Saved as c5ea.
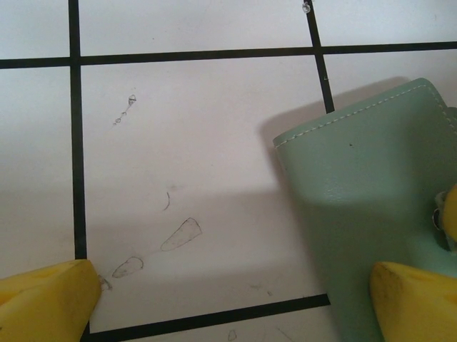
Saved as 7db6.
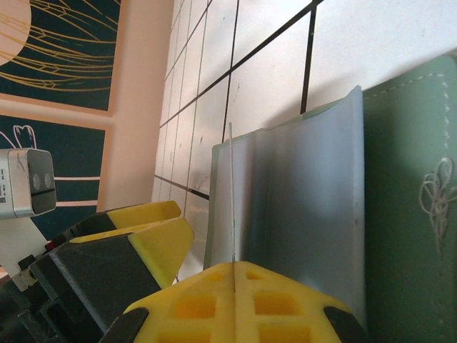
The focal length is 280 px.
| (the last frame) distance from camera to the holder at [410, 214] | 0.070 meters |
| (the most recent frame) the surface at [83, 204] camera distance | 0.610 meters |
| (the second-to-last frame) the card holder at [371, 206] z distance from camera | 0.097 meters |
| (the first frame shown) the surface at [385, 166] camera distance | 0.099 meters |
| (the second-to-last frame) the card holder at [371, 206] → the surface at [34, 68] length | 0.133 meters |
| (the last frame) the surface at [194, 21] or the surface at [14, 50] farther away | the surface at [14, 50] |
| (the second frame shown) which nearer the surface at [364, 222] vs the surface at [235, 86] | the surface at [364, 222] |
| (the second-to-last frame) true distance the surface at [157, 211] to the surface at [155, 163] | 0.018 meters |
